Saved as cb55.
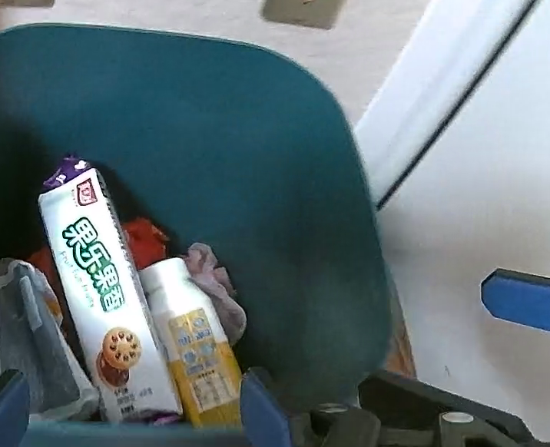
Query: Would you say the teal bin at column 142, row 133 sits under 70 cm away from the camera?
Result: yes
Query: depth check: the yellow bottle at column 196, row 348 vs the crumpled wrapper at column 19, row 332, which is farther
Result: yellow bottle
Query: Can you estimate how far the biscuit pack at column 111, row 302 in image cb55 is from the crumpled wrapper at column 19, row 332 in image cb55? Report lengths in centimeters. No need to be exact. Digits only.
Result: 6
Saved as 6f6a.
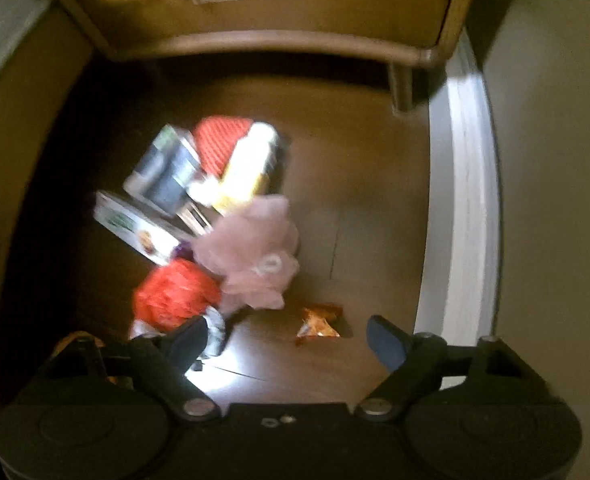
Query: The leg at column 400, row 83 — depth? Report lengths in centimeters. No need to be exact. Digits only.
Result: 35
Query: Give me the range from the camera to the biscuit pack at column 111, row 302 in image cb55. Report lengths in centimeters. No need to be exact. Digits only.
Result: 33
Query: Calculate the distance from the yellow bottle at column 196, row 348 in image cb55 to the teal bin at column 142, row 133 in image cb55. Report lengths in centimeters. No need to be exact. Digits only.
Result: 15
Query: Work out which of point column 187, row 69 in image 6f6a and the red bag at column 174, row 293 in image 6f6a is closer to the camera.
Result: red bag at column 174, row 293 in image 6f6a
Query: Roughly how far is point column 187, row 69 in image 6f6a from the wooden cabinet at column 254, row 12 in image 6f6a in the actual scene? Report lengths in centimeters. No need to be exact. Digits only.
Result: 24
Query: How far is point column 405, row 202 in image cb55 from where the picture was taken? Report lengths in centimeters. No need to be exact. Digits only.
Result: 74
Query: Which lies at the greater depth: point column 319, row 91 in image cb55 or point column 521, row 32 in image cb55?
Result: point column 521, row 32 in image cb55
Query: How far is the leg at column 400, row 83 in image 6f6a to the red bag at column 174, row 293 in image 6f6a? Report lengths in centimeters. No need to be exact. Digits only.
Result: 39
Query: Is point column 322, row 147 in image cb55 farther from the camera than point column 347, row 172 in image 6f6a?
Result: no
